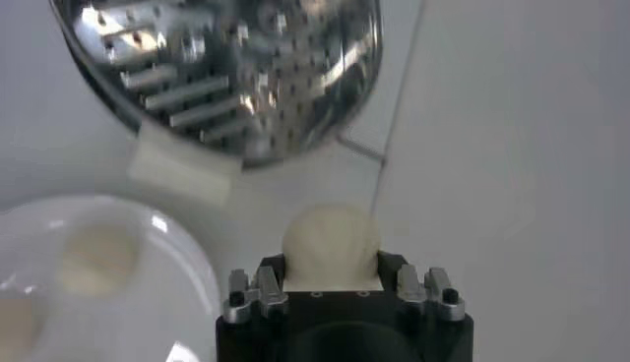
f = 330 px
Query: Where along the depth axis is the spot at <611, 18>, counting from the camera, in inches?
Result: 35.0
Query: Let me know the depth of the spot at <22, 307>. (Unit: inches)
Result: 14.4
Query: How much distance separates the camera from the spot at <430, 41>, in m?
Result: 0.652
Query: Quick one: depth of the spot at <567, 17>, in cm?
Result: 83.6
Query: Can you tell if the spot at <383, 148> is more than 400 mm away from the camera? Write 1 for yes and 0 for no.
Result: 1
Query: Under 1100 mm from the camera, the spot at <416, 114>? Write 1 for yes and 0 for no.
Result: 1
